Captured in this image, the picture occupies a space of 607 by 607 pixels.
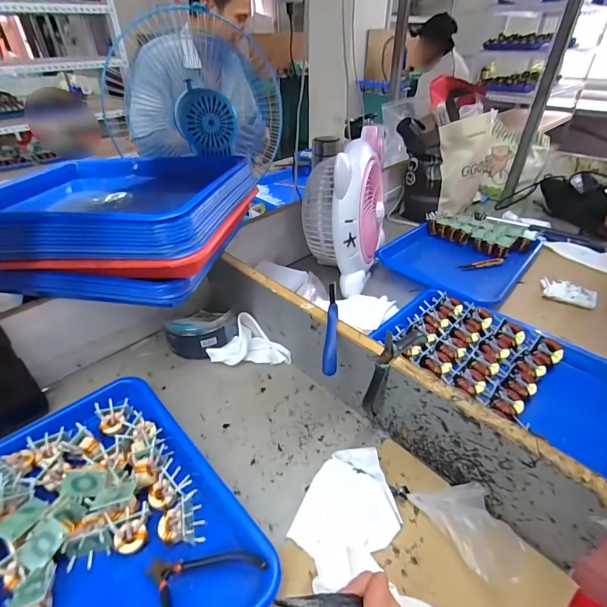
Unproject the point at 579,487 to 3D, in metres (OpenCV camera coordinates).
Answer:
(0.217, 0.145, 0.282)

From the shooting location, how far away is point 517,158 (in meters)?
0.918

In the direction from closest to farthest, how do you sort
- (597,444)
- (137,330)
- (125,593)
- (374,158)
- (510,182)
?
(125,593) < (597,444) < (137,330) < (374,158) < (510,182)

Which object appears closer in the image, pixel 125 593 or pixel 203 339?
pixel 125 593

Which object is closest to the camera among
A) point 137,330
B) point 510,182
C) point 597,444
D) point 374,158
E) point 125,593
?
point 125,593

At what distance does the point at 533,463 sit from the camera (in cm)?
30.4

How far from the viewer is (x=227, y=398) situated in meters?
0.501

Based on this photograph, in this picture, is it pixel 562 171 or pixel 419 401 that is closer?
pixel 419 401

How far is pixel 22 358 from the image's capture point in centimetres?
46.0

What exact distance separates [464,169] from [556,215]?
0.968ft

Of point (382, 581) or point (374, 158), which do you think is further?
point (374, 158)

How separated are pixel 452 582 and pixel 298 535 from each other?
0.146 meters

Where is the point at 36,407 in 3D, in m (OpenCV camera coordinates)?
(-0.356, 0.139, 0.477)

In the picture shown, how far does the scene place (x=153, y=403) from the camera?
18.42 inches

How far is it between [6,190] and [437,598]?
2.372ft

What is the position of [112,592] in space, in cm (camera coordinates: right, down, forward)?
(-17.6, 26.6, 33.0)

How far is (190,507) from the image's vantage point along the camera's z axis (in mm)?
383

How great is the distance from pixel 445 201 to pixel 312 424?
678 millimetres

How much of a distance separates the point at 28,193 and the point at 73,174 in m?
0.078

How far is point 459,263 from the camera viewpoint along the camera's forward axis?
76.9 centimetres

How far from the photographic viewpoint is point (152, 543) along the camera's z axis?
0.355m

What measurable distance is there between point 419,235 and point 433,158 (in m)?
0.191

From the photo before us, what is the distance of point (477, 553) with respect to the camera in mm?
327
